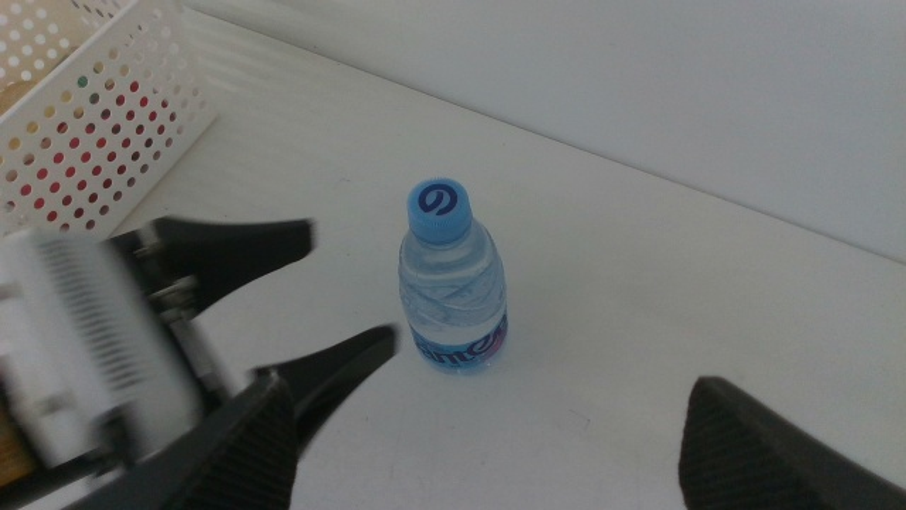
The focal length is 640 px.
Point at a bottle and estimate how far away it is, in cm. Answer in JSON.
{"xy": [450, 267], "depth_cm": 33.4}
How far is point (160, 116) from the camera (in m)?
0.518
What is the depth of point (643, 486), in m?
0.393
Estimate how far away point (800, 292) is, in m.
0.456
